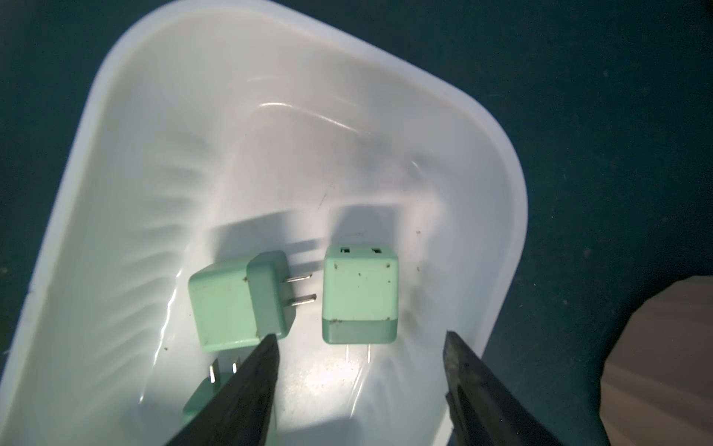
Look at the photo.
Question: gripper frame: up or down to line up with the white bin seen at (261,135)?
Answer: You'd move up.

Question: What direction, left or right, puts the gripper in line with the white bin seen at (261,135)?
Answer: The answer is left.

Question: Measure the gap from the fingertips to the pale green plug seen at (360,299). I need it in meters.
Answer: 0.038 meters in a straight line.

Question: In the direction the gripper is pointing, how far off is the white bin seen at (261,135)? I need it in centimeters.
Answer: 9.4 centimeters in the pointing direction.

